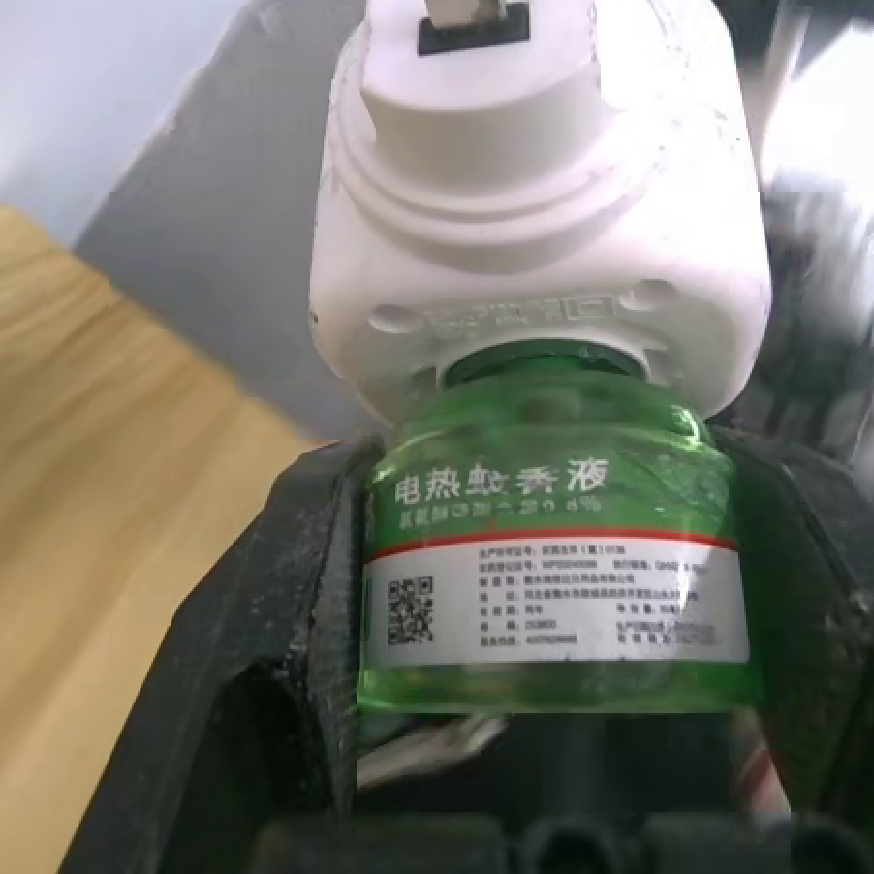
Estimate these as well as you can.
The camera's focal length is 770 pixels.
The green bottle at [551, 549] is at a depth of 68 mm.
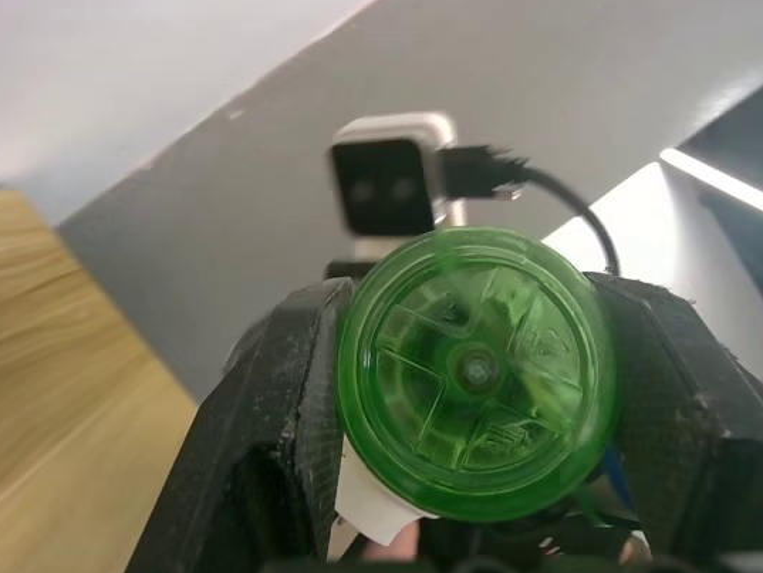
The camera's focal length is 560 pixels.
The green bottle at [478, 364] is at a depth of 84 mm.
